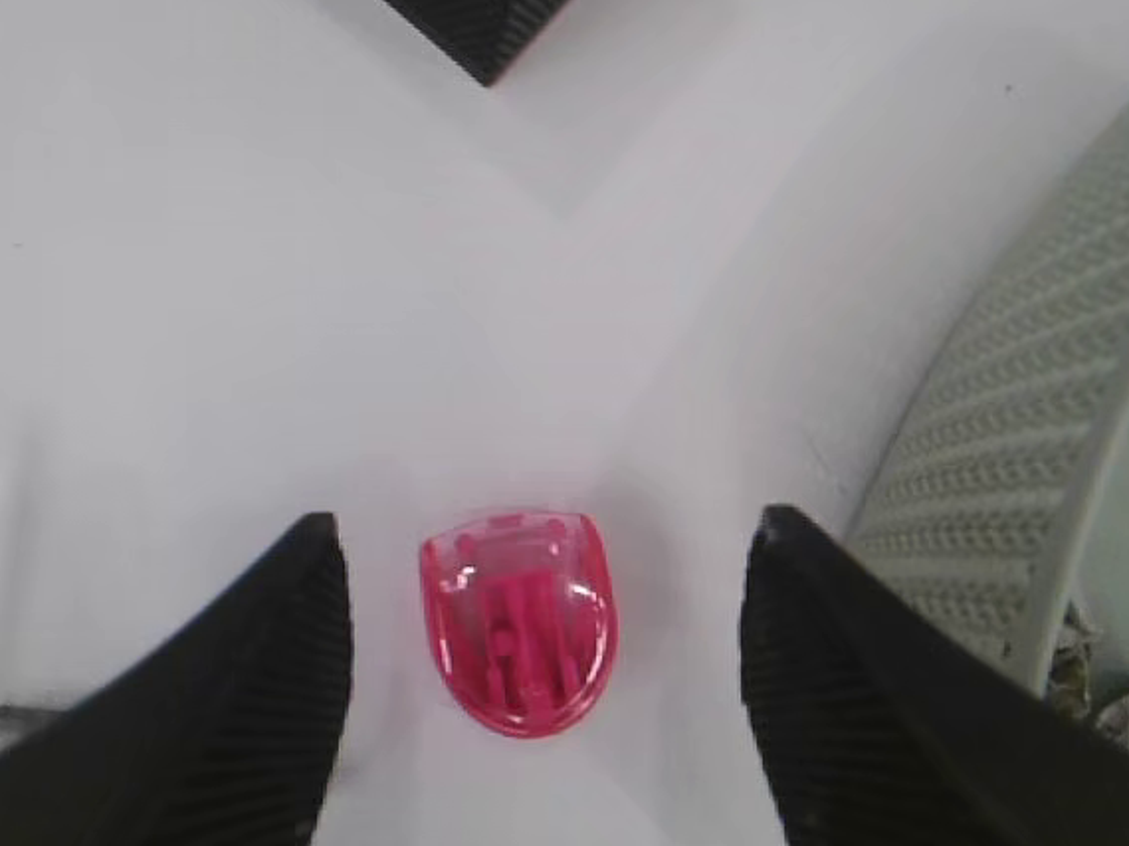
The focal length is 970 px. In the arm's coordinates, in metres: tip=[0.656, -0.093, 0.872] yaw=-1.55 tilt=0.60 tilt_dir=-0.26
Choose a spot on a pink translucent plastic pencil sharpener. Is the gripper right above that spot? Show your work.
Pink translucent plastic pencil sharpener: pixel (515, 587)
Spot straight below the gripper: (465, 514)
Error right in the image ~ 0.009 m
Error up in the image ~ -0.014 m
Image right, in the arm's axes = (cos(yaw), sin(yaw)) = (cos(-1.55), sin(-1.55)) = (0.021, -1.000)
Image up, in the arm's axes = (-sin(yaw), cos(yaw)) = (1.000, 0.021)
Move = error right * image right + error up * image up = 0.009 * (0.021, -1.000) + (-0.014) * (1.000, 0.021) = (-0.014, -0.009) m
New position = tip + move = (0.656, -0.093) + (-0.014, -0.009) = (0.642, -0.102) m
Distance to move = sqrt((-0.014)**2 + (-0.009)**2) = 0.017 m
Lined up (within 0.02 m)? 0.017 < 0.02, so yes
